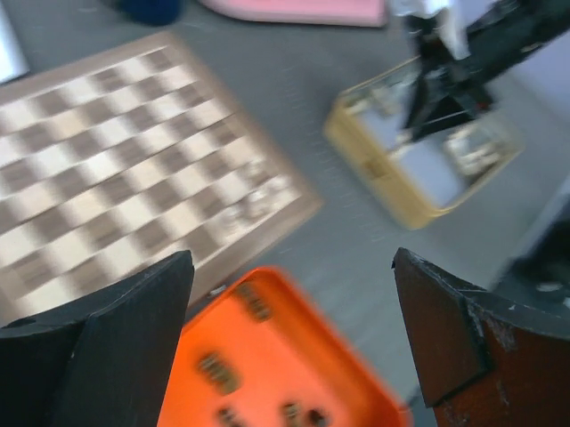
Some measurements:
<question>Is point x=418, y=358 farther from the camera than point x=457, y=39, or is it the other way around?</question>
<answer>point x=457, y=39</answer>
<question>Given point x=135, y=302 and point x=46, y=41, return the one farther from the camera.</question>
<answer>Point x=46, y=41 is further away.</answer>
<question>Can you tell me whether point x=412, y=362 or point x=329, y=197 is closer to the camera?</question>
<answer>It's point x=412, y=362.</answer>
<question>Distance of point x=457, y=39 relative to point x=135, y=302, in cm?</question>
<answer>That's roughly 31.6 centimeters.</answer>
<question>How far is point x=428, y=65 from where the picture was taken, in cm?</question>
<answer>Maybe 31.8 centimeters.</answer>
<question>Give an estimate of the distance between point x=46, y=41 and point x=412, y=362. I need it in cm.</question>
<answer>Roughly 54.1 centimeters in a straight line.</answer>
